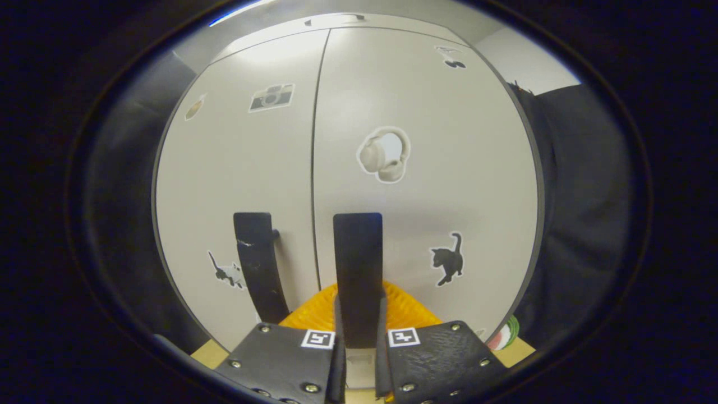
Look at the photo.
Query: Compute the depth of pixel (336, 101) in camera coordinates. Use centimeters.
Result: It's roughly 14.7 cm from the lens.
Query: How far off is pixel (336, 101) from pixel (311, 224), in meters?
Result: I get 0.136 m.
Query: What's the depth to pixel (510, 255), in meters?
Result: Pixel (510, 255) sits about 0.148 m away.
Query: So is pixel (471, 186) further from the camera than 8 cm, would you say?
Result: Yes.
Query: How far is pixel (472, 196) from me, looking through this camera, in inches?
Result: About 5.8 in.
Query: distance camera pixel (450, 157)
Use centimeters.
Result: Around 14.7 cm.
